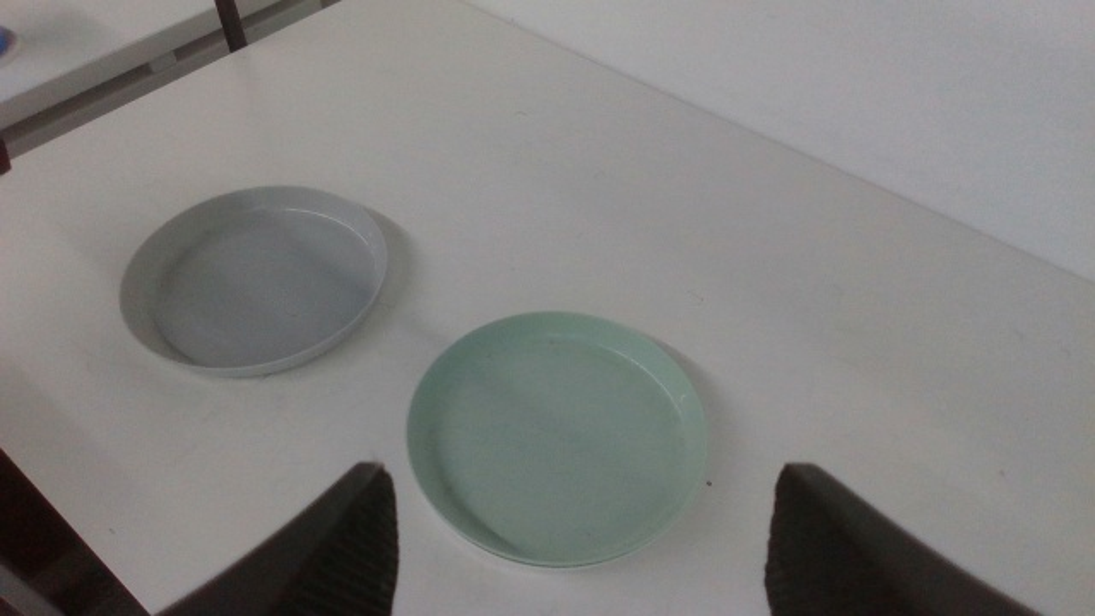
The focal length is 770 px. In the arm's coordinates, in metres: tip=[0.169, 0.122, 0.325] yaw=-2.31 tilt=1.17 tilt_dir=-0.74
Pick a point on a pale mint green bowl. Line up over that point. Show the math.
Pale mint green bowl: pixel (556, 432)
Going straight down, the gripper lands: below the image
Offset right in the image ≈ -0.002 m
Offset up in the image ≈ 0.242 m
Image right, in the arm's axes = (cos(yaw), sin(yaw)) = (cos(-2.31), sin(-2.31)) = (-0.674, -0.739)
Image up, in the arm's axes = (-sin(yaw), cos(yaw)) = (0.739, -0.674)
Move = offset right × image right + offset up × image up = -0.002 × (-0.674, -0.739) + 0.242 × (0.739, -0.674) = (0.180, -0.162) m
Goal = tip + move = (0.169, 0.122) + (0.180, -0.162) = (0.349, -0.040) m
Distance to move = √(0.180² + (-0.162)²) = 0.242 m
Lined up before the move (within 0.02 m)? 0.242 ≥ 0.02, so no
